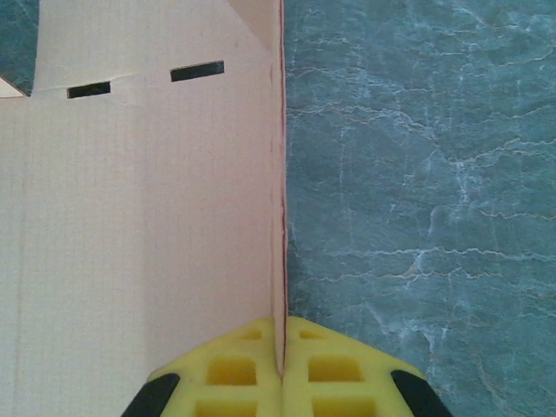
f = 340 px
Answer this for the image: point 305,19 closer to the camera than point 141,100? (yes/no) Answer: No.
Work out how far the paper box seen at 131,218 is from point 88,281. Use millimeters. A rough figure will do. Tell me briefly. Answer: Measured in 3D, the distance from the paper box seen at 131,218 to point 88,281 is 27 mm.
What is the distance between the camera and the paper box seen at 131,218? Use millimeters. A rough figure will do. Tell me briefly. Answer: Along the camera's viewing axis, the paper box seen at 131,218 is 118 mm out.
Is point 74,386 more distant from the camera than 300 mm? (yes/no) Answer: No.
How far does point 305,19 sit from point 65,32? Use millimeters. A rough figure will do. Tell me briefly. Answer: The distance of point 65,32 from point 305,19 is about 101 mm.
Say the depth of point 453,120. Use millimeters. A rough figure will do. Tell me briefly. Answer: Point 453,120 lies at roughly 153 mm from the camera.
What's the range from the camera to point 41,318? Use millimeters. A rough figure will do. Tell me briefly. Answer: Point 41,318 sits 118 mm from the camera.
